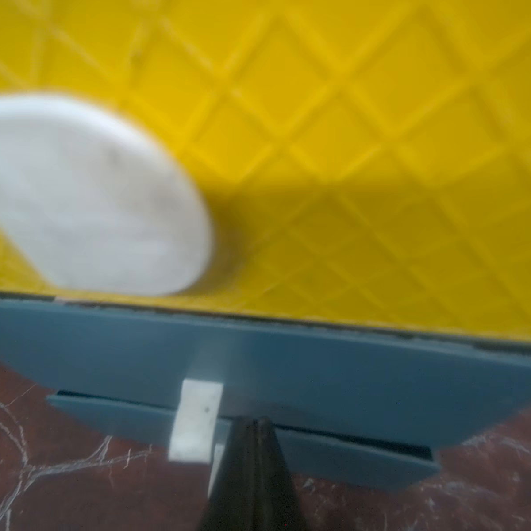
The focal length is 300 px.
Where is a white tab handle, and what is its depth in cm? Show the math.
Position in the image: (197, 414)
Endpoints: (174, 418), (215, 425)
Size in the image = sqrt((215 - 174)^2 + (425 - 418)^2) = 42 px
Actual size: about 1.3 cm
Depth = focal length * actual size / size in the image = 300 * 1.3 / 42 = 9.3 cm
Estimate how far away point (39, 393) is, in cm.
22.9
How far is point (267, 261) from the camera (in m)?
0.057
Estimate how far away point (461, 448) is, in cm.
18.1
